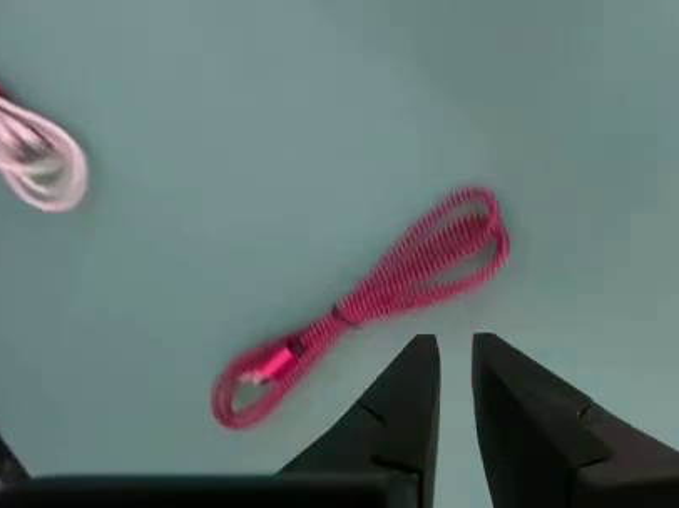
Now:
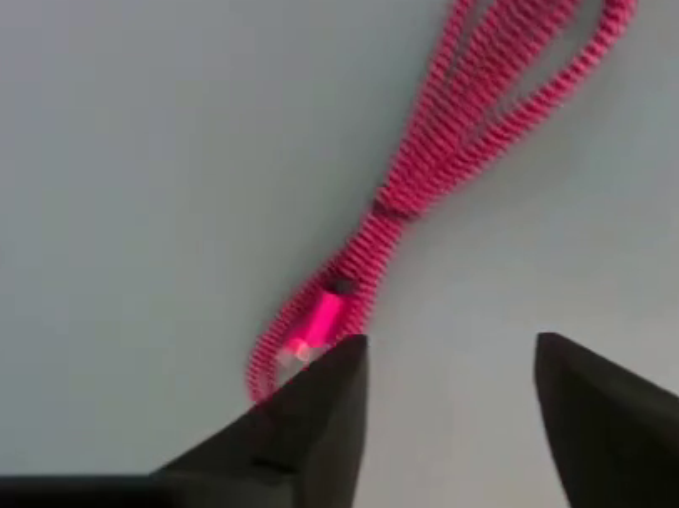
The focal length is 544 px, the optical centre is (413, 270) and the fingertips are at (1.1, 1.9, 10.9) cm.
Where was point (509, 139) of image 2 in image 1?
[425, 303]
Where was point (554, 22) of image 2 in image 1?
[466, 251]
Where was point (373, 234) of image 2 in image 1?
[326, 325]
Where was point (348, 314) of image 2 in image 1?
[292, 366]
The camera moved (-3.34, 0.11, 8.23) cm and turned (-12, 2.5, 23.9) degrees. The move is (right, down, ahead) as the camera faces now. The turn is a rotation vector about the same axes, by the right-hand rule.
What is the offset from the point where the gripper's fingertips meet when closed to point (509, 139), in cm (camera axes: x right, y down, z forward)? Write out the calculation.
In image 1: (425, 303)
Lens distortion: small
Without the rotation = (425, 303) rotated by (12, -2.5, -23.9) degrees = (391, 189)
Disparity in x = 391 - 509 = -118 px
Pixels from centre = 391 - 413 = -22 px
Depth = (focal length * move right - pixels from centre * move ahead) / disparity = (544 * (-3.34) - (-22) * 8.23) / (-118) = (-1816.96 - (-181.06)) / (-118) = -1635.9 / (-118) = 13.9 cm
Right of the camera = (x - centre x) * depth / focal length = (509 - 413) * 13.9 / 544 = 2.5 cm
Down from the camera = (y - centre y) * depth / focal length = (139 - 270) * 13.9 / 544 = -3.3 cm
Offset = (right, down, depth) - fingertips = (2.5, -3.3, 13.9) - (1.1, 1.9, 10.9) = (1.4, -5.2, 3.0) cm
Between the fingers? no
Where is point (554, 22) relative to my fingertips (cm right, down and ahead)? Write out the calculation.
In image 1: (466, 251)
Lens distortion: small
Without the rotation = (466, 251) rotated by (12, -2.5, -23.9) degrees = (407, 122)
Disparity in x = 407 - 554 = -147 px
Pixels from centre = 407 - 413 = -6 px
Depth = (focal length * move right - pixels from centre * move ahead) / disparity = (544 * (-3.34) - (-6) * 8.23) / (-147) = (-1816.96 - (-49.38)) / (-147) = -1767.58 / (-147) = 12.0 cm
Right of the camera = (x - centre x) * depth / focal length = (554 - 413) * 12.0 / 544 = 3.1 cm
Down from the camera = (y - centre y) * depth / focal length = (22 - 270) * 12.0 / 544 = -5.5 cm
Offset = (right, down, depth) - fingertips = (3.1, -5.5, 12.0) - (1.1, 1.9, 10.9) = (2.0, -7.4, 1.1) cm
Between the fingers? no
